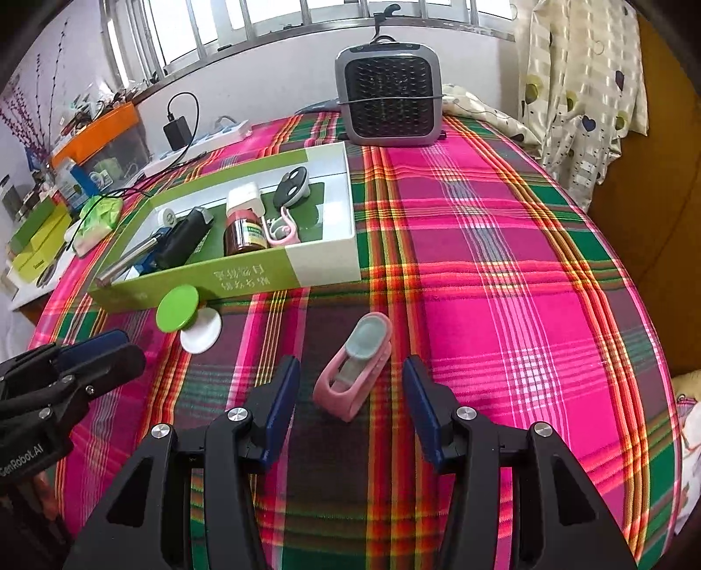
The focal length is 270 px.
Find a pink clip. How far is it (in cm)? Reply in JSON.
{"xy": [346, 380], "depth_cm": 11.0}
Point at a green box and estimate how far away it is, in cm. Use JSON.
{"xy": [327, 260], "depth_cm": 14.7}
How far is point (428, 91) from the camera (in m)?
0.219
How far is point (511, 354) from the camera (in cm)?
12.0
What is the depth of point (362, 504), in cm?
8.9
